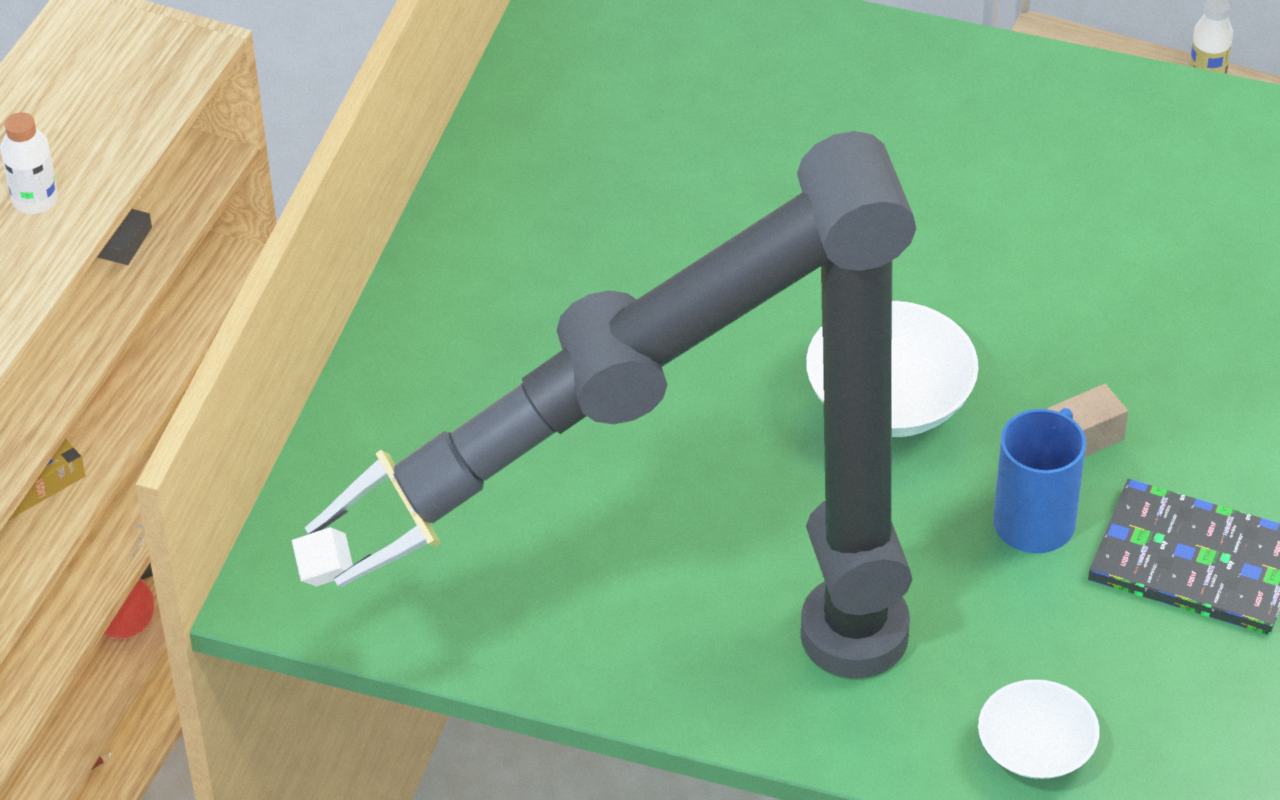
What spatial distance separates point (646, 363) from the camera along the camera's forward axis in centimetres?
280.0

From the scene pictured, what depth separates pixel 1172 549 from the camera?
3.19m

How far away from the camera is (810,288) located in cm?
343.6

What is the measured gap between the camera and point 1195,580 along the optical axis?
3168 millimetres

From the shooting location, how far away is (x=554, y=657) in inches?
123.57

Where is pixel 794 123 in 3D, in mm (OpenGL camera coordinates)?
(159, 284, -3591)

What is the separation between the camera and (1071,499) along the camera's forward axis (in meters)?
3.17

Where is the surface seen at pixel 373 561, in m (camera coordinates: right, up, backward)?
(-0.219, -0.133, -2.869)

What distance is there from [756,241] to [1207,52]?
1.75 meters

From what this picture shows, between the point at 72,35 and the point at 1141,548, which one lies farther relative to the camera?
the point at 72,35

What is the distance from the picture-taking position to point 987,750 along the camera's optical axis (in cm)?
303.0

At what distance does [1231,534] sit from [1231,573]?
4.6cm

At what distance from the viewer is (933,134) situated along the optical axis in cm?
357.8

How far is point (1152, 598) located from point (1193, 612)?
0.04 m

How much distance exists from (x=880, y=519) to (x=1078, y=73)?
823mm

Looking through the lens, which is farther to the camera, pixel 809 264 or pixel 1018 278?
pixel 1018 278

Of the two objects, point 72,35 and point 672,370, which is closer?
point 672,370
